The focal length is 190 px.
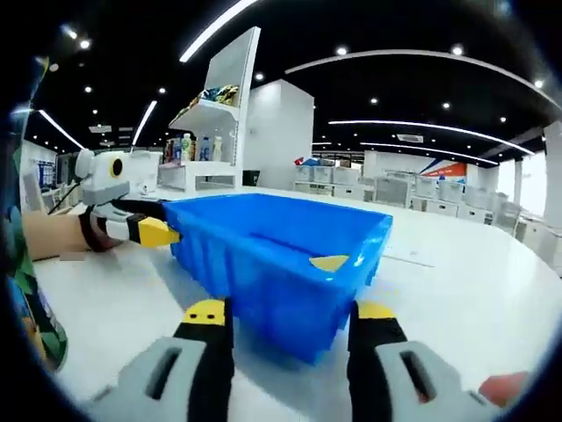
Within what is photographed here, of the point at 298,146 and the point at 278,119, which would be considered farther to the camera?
the point at 298,146

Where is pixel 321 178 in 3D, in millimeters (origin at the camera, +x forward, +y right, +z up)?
(2552, 441, 478)

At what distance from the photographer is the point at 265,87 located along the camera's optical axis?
2.73 m

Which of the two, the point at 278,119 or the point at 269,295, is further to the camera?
the point at 278,119

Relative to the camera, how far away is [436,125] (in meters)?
3.32

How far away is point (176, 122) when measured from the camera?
111.7cm

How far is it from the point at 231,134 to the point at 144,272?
1128 millimetres

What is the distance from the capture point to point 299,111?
121.38 inches

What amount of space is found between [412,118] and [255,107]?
3981 millimetres

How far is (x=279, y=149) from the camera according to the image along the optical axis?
2831 mm

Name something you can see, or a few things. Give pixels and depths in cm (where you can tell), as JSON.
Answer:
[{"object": "container", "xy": [263, 272], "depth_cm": 8.9}, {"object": "chip", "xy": [328, 262]}]

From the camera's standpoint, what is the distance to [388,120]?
4.04 meters

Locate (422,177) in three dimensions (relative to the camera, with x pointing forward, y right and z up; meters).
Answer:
(1.685, 1.498, 0.395)

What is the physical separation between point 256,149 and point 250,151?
0.472ft

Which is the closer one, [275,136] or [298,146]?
[275,136]

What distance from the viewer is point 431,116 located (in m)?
3.17

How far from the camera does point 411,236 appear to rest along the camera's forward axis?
34.1 cm

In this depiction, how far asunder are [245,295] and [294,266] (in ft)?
0.16
